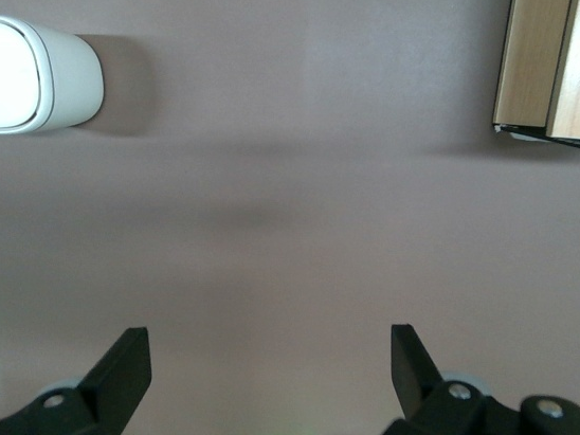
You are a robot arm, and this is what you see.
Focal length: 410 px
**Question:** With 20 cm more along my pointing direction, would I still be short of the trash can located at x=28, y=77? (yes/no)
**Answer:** yes

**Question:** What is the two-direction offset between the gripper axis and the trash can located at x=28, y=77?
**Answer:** left by 290 mm / up by 129 mm

